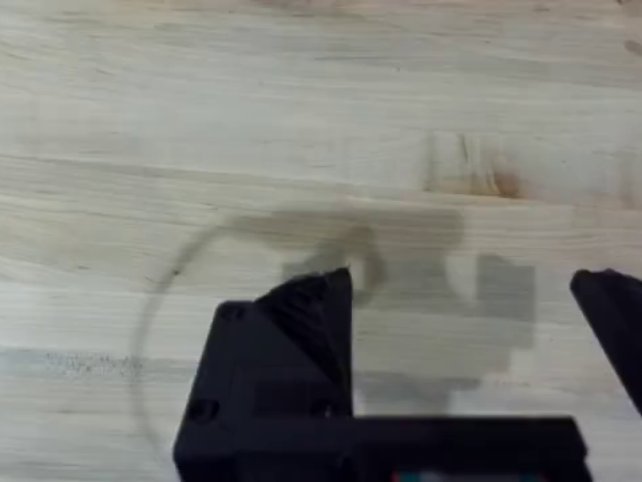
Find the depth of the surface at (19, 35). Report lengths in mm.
Roughly 374 mm
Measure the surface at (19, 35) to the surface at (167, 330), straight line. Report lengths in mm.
Roughly 242 mm
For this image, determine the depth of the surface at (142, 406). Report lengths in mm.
Roughly 363 mm
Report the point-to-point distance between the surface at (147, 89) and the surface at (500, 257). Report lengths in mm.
Roughly 291 mm
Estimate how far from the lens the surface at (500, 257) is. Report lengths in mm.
Roughly 358 mm
